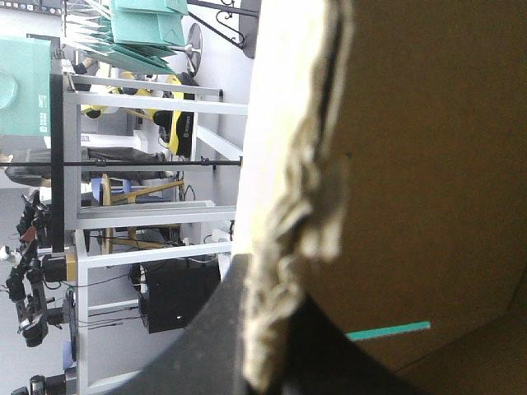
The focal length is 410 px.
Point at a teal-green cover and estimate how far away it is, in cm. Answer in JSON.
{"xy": [26, 57], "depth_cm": 182.0}
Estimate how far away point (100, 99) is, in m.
1.718
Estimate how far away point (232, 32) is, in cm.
267.5
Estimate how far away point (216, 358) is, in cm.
6.8
